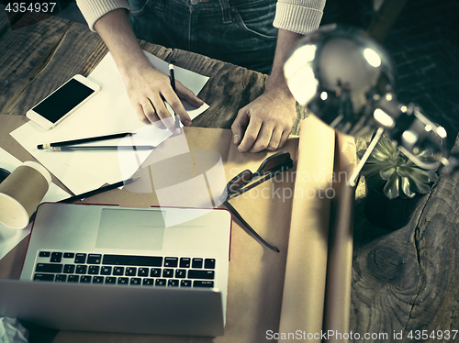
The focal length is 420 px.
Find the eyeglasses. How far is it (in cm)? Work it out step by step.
Location: (250, 176)
Endpoints: (237, 217), (280, 151)
Size in the image = √((280 - 237)² + (217 - 151)²) = 79 px
Actual size ≈ 13.1 cm
Depth = focal length × actual size / size in the image = 420 × 13.1 / 79 = 69.6 cm
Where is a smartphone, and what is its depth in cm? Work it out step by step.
Location: (62, 102)
Endpoints: (32, 120), (94, 82)
Size in the image = √((94 - 32)² + (120 - 82)²) = 73 px
Actual size ≈ 13.5 cm
Depth = focal length × actual size / size in the image = 420 × 13.5 / 73 = 77.7 cm
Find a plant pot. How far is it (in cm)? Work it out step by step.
Location: (389, 209)
Endpoints: (364, 206), (414, 211)
Size in the image = √((414 - 364)² + (211 - 206)²) = 50 px
Actual size ≈ 7.4 cm
Depth = focal length × actual size / size in the image = 420 × 7.4 / 50 = 62.2 cm
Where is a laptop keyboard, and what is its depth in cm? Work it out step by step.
Location: (125, 270)
Endpoints: (35, 268), (213, 273)
Size in the image = √((213 - 35)² + (273 - 268)²) = 178 px
Actual size ≈ 26.1 cm
Depth = focal length × actual size / size in the image = 420 × 26.1 / 178 = 61.6 cm
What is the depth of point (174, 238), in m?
0.640
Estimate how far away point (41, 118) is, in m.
0.759
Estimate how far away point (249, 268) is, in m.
0.629
